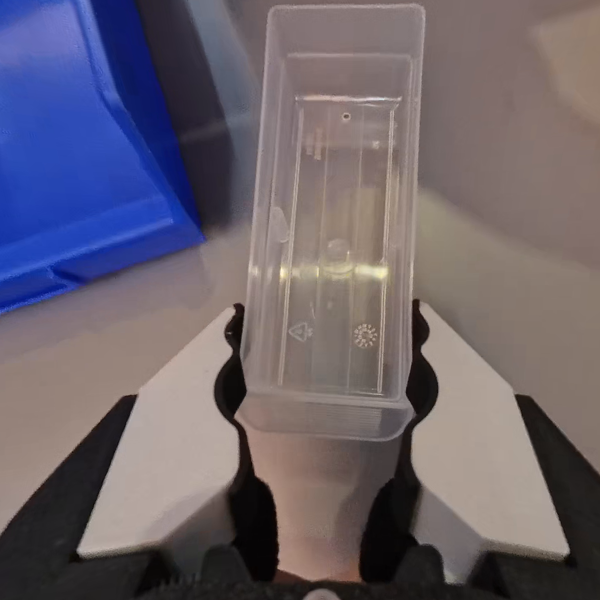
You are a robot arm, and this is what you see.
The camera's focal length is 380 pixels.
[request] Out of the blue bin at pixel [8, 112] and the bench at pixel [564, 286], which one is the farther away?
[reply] blue bin
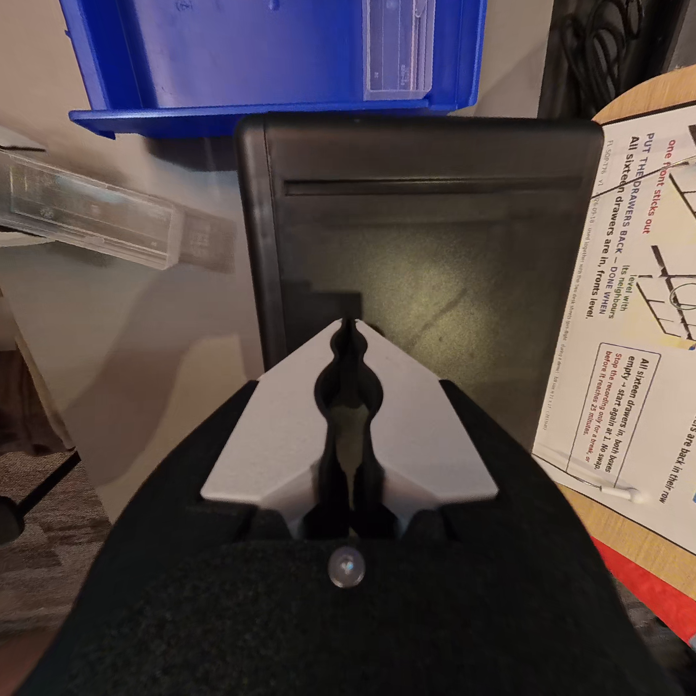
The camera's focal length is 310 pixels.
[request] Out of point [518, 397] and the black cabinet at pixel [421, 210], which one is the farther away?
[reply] point [518, 397]
